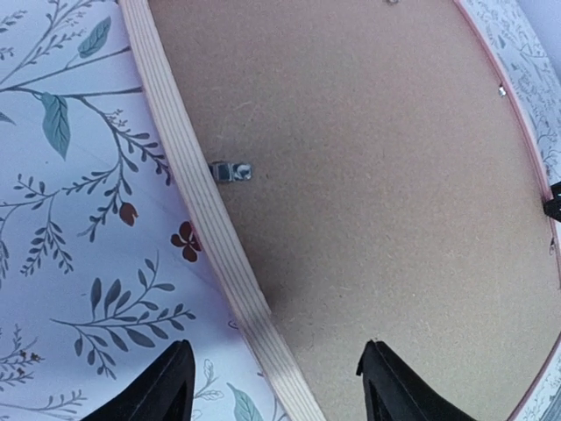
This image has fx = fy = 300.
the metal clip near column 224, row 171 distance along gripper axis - 6.8 centimetres
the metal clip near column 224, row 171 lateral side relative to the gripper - left
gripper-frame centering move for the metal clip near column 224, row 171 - left: 2.5 centimetres; up: 4.3 centimetres
